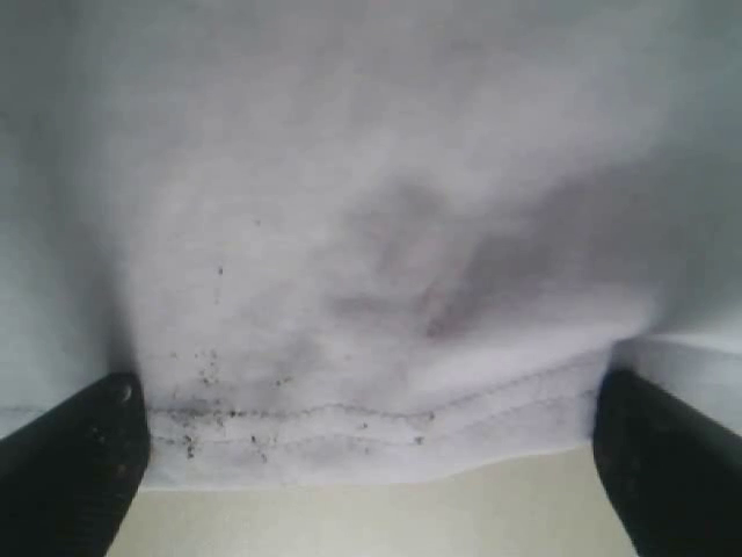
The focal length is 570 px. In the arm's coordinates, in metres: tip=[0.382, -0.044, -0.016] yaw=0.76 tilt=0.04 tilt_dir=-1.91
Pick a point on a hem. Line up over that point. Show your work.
Hem: at (348, 424)
Where the gripper would land: (376, 418)
Gap right in the picture ≈ -0.006 m
Gap up in the picture ≈ 0.001 m
Picture right, in the arm's axes = (cos(yaw), sin(yaw)) = (cos(0.76), sin(0.76)) = (0.725, 0.689)
Picture up, in the arm's axes = (-sin(yaw), cos(yaw)) = (-0.689, 0.725)
Move = gap right × picture right + gap up × picture up = -0.006 × (0.725, 0.689) + 0.001 × (-0.689, 0.725) = (-0.005, -0.003) m
New position = tip + move = (0.382, -0.044) + (-0.005, -0.003) = (0.377, -0.047) m
Length of the move = √((-0.005)² + (-0.003)²) = 0.006 m
Lined up already (within 0.02 m)? 0.006 < 0.02, so yes
